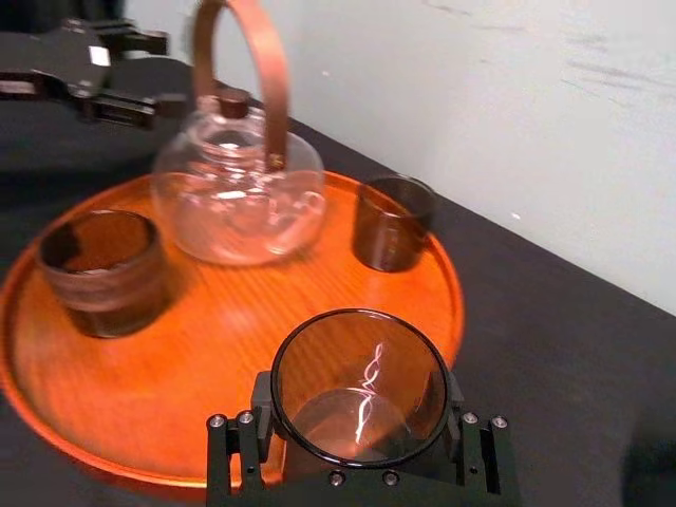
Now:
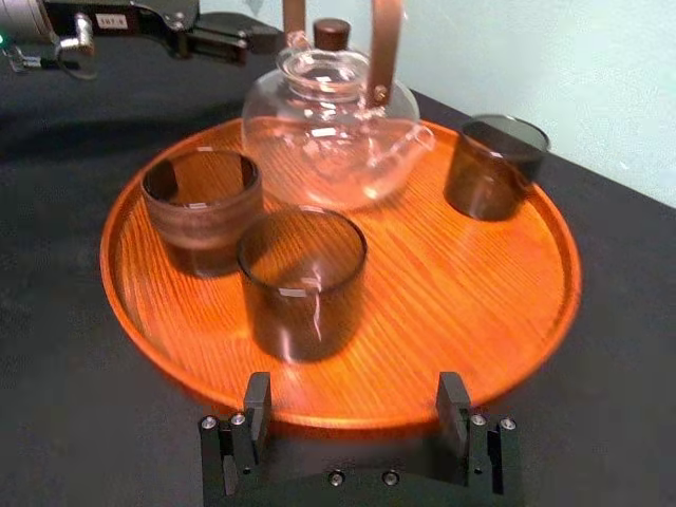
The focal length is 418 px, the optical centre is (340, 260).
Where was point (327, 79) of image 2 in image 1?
[232, 146]
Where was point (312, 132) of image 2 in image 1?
[217, 194]
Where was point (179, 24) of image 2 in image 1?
[84, 92]
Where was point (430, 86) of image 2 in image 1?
[350, 137]
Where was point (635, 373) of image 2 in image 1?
[505, 414]
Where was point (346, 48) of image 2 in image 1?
[251, 113]
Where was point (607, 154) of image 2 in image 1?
[502, 205]
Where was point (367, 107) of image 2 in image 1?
[265, 172]
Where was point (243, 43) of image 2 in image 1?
[150, 110]
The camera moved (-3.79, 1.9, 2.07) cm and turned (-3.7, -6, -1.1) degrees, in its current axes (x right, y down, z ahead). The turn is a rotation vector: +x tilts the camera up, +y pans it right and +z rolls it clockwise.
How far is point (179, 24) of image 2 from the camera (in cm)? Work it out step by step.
In image 1: (84, 92)
Lens distortion: small
Corrected for the turn = (84, 92) rotated by (3.7, 6, 1.1) degrees = (138, 66)
Shift in y = 66 - 24 = 42 px
Pixels from centre = 66 - 260 = -194 px
Depth = (focal length × move down - pixels from centre × move ahead) / shift = (418 × 1.9 - (-194) × 2.07) / 42 = (794.2 - (-401.58)) / 42 = 1195.78 / 42 = 28.5 cm
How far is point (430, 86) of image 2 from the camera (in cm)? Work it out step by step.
In image 1: (350, 137)
Lens distortion: small
Corrected for the turn = (350, 137) rotated by (3.7, 6, 1.1) degrees = (397, 107)
Shift in x = 397 - 430 = -33 px
Pixels from centre = 397 - 340 = 57 px
Depth = (focal length × move right - pixels from centre × move ahead) / shift = (418 × (-3.79) - 57 × 2.07) / (-33) = (-1584.22 - 117.99) / (-33) = -1702.21 / (-33) = 51.6 cm
